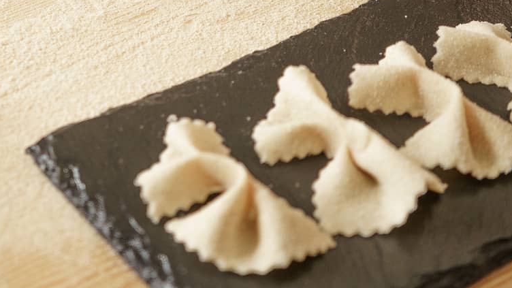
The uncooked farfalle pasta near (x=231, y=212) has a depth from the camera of 0.429 m.
